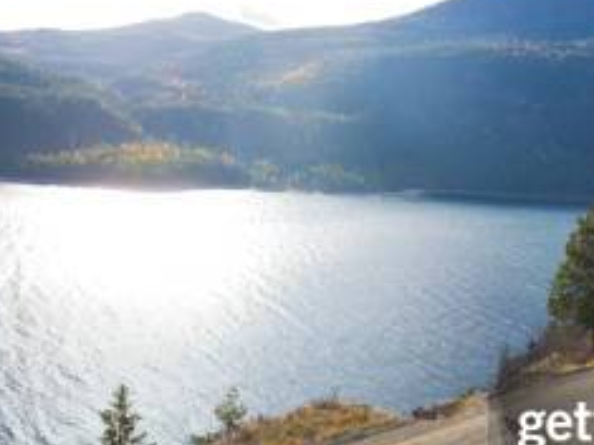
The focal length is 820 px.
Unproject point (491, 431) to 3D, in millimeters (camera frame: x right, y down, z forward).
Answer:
(7862, 8431, 32132)

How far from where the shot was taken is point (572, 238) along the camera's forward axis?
58.9 metres

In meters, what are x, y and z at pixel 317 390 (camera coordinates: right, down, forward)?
(2.03, 16.18, 77.56)

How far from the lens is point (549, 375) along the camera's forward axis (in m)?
44.2

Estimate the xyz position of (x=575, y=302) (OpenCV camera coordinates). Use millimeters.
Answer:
(20412, 5900, 58666)

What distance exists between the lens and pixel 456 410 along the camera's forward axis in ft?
126

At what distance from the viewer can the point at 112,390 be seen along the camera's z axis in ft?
256

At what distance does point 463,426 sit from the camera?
110 ft

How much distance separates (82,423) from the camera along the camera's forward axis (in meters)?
69.6

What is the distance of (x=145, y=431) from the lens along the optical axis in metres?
68.4

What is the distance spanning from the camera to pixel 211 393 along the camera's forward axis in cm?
7789

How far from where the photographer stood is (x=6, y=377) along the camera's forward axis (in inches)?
3093

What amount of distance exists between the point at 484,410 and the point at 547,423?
4484 mm
